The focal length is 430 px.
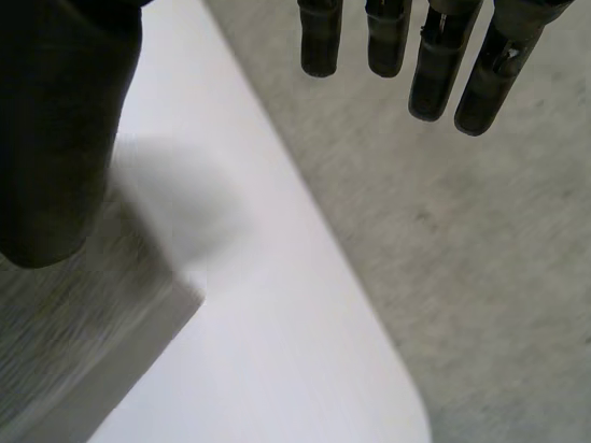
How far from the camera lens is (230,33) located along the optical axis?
49.4cm

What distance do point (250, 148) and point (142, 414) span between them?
11.72 inches

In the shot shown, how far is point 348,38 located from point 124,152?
0.287 metres

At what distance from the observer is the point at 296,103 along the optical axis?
493mm

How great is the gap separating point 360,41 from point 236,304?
32.0 cm

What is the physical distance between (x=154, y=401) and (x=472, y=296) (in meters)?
0.403

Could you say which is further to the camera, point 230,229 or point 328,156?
point 328,156

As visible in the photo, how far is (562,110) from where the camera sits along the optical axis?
417 mm

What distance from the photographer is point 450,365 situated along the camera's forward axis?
1.719 feet

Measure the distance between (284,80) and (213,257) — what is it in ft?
0.886

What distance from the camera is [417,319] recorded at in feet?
1.711

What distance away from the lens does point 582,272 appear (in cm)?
45.2

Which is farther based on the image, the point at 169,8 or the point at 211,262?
the point at 169,8

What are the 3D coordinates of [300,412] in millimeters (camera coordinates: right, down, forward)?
(4, 128, 286)

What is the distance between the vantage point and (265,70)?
1.619ft

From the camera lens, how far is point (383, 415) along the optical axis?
409 millimetres

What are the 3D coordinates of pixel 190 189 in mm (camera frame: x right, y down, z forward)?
(-81, -24, 327)

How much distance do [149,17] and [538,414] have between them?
614 millimetres

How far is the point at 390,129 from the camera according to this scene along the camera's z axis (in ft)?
1.546

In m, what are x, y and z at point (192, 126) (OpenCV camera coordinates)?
(-0.090, -0.083, 0.369)

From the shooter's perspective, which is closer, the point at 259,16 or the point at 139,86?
the point at 139,86
